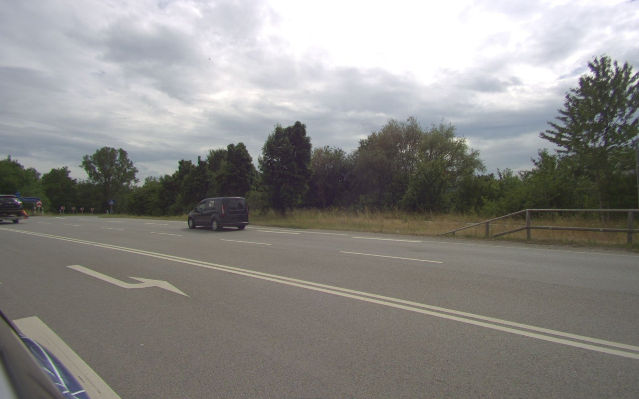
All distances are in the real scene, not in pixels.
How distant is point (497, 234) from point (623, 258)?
4.10 m

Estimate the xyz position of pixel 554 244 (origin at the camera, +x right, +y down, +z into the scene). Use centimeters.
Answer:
(743, 138, 1028)

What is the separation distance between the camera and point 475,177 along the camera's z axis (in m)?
27.6

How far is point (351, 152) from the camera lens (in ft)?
127

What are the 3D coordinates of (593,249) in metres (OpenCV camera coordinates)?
(7.84, 1.40, 9.33)

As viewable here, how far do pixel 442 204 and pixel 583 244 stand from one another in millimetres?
16635

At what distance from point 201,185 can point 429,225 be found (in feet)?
111

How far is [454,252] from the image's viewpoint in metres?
9.34

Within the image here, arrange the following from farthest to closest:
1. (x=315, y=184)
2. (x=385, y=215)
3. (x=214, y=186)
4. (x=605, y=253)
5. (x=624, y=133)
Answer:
(x=214, y=186) → (x=315, y=184) → (x=385, y=215) → (x=624, y=133) → (x=605, y=253)

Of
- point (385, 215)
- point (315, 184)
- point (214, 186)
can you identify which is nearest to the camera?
point (385, 215)

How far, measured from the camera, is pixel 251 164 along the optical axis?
37.5m

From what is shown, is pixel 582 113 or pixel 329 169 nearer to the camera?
pixel 582 113

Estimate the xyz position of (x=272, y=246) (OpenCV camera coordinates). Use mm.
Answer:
(-1474, 1634, 11519)

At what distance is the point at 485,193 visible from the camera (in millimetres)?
26386

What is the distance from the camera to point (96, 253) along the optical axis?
10304 mm

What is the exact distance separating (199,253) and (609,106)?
2082 centimetres

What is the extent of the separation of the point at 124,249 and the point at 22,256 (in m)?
2.66

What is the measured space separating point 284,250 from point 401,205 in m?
21.4

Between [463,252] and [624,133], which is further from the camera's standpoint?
[624,133]

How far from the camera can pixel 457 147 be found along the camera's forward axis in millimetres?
32906

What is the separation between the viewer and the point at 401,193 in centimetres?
3112

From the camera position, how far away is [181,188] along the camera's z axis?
46.0 meters
